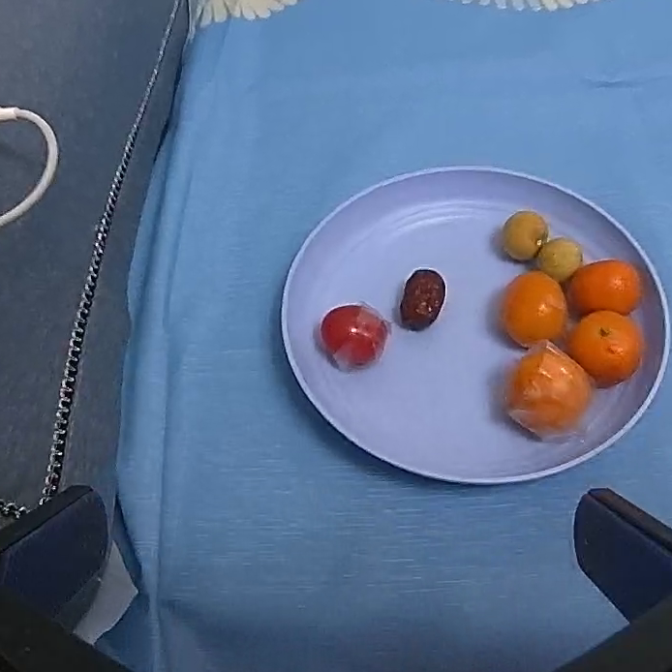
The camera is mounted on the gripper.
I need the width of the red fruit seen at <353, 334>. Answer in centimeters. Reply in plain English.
3.3 centimetres or so.
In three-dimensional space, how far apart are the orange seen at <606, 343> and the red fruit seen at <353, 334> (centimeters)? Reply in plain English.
Roughly 12.5 centimetres in a straight line.
